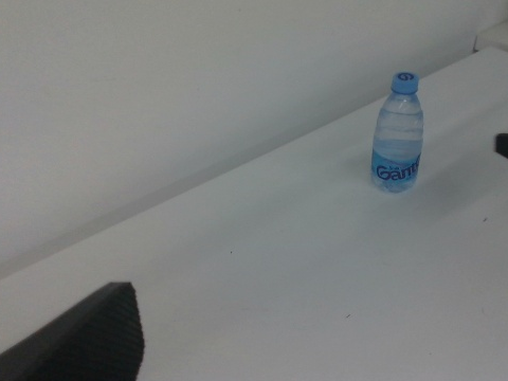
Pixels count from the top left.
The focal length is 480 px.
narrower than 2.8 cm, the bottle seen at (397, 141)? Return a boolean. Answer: false
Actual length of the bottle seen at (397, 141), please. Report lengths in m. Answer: 0.155 m
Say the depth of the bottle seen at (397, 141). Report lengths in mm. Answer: 600 mm
